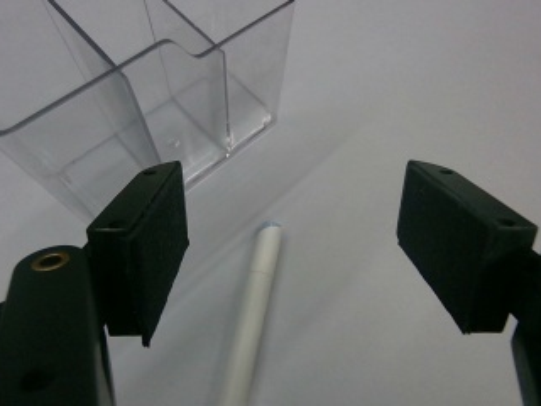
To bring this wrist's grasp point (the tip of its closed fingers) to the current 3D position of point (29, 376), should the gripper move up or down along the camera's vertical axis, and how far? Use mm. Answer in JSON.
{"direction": "down", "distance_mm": 21}

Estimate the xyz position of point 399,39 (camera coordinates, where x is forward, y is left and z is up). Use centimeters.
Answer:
(27.2, -9.6, 12.1)

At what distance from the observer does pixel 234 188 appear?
0.22m

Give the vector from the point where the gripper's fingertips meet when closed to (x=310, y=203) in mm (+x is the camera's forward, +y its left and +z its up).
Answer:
(102, -14, 2)

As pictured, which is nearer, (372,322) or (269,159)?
(372,322)

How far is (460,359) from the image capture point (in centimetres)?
18.3

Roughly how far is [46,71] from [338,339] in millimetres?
187

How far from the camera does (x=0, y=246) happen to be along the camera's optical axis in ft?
0.64

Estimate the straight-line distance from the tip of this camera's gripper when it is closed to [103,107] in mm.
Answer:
75

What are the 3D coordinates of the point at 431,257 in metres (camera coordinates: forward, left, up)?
(0.096, -0.042, -0.014)

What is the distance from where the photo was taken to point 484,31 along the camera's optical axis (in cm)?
28.0

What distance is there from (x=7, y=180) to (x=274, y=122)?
16.1cm

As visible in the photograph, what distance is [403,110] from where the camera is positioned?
24.5 cm

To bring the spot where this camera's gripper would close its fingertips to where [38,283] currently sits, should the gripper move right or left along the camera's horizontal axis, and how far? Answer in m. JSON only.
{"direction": "left", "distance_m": 0.051}

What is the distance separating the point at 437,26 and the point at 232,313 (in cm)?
25.9

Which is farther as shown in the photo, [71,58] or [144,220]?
[71,58]

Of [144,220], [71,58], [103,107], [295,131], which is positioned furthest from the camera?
[295,131]

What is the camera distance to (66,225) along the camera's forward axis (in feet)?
0.66

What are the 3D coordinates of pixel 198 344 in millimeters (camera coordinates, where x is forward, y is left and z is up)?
(180, 35, -69)

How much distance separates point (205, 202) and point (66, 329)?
15.7cm

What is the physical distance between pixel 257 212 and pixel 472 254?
14.1 cm

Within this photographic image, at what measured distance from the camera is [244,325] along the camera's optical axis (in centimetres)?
17.8

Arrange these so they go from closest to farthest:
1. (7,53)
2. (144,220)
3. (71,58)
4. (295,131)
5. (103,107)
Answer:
(144,220), (103,107), (7,53), (71,58), (295,131)

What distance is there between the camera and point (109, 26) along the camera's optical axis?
0.26 metres

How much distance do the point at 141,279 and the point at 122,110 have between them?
0.08 metres

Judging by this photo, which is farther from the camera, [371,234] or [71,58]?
[371,234]

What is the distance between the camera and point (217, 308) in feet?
0.61
